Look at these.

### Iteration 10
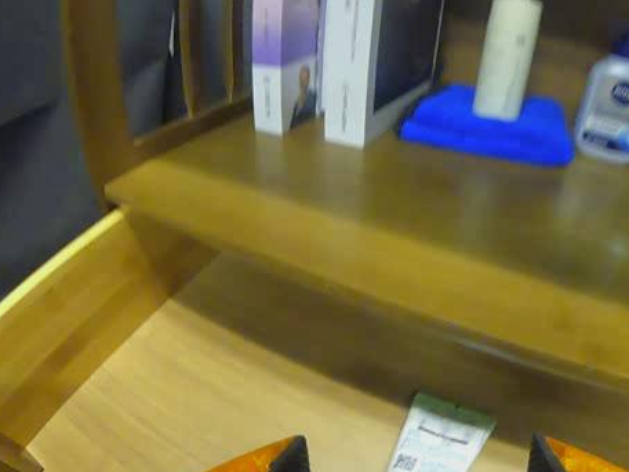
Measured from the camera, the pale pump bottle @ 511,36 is 27 centimeters away.

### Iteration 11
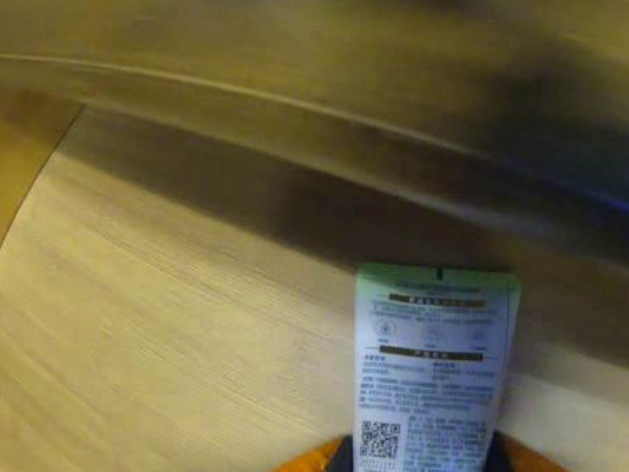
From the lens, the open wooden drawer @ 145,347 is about 18 centimeters away.

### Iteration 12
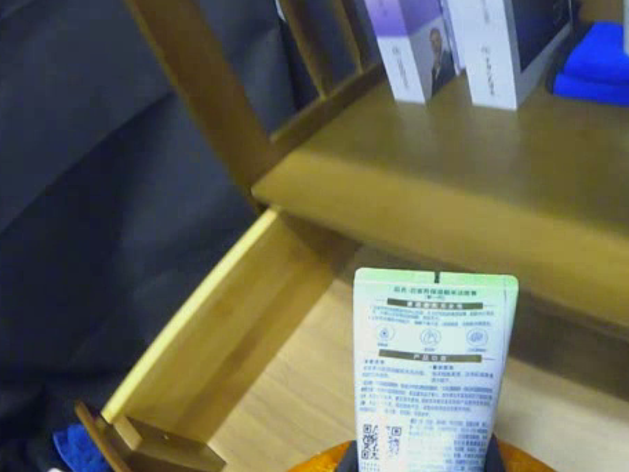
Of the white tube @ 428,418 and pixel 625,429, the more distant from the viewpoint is pixel 625,429.
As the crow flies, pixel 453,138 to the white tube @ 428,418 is 22 centimeters.
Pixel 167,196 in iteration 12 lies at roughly 78 centimeters from the camera.
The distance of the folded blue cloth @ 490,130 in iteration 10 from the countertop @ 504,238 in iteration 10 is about 11 centimeters.
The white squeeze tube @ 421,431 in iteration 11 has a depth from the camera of 11 centimeters.
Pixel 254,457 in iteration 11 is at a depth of 15 centimeters.
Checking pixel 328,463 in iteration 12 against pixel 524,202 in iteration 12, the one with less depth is pixel 328,463 in iteration 12.
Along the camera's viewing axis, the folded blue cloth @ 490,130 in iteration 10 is 26 centimeters out.
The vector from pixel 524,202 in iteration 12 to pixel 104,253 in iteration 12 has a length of 71 centimeters.
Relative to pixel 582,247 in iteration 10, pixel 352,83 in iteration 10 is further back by 8 centimeters.
